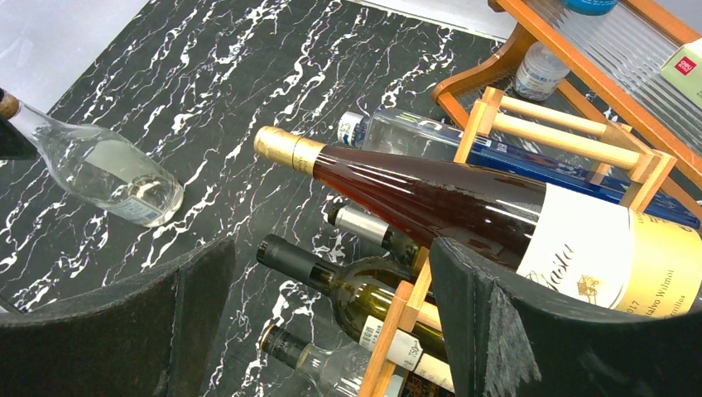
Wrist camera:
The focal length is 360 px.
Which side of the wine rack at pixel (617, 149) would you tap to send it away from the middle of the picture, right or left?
left
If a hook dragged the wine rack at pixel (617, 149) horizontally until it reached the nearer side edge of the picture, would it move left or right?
right
